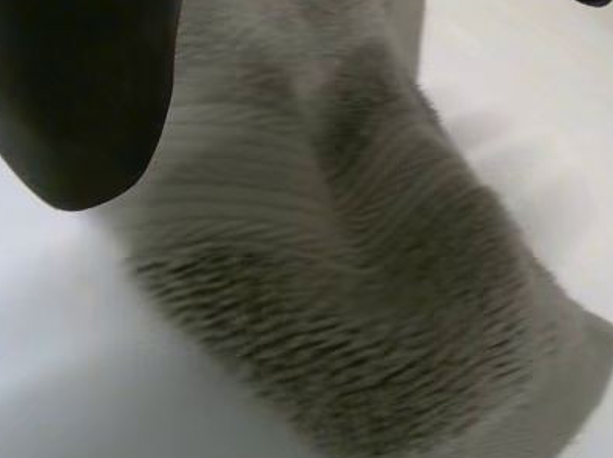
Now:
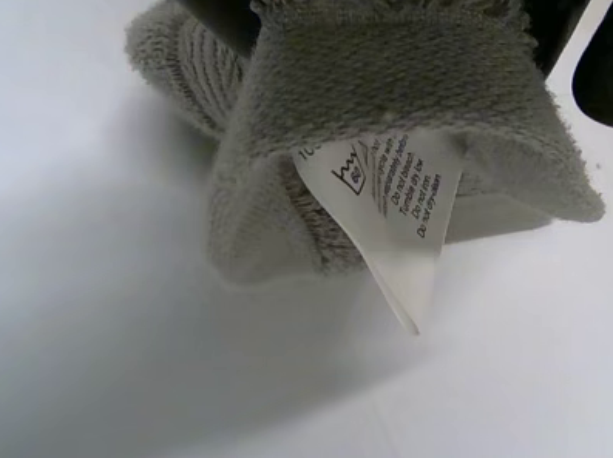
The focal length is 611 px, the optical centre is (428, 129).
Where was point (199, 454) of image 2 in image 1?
out of view
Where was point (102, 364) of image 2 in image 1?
out of view
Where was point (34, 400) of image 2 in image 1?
out of view
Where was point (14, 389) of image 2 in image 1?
out of view
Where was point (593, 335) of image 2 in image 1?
out of view
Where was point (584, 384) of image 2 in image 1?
out of view
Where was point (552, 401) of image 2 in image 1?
out of view
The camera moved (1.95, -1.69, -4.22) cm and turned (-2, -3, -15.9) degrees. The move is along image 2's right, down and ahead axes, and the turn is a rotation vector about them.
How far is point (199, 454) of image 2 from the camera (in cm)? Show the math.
In image 1: out of view, so can't triangulate
Depth: about 25.8 cm
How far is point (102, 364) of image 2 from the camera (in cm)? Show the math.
In image 1: out of view, so can't triangulate
Depth: about 25.7 cm
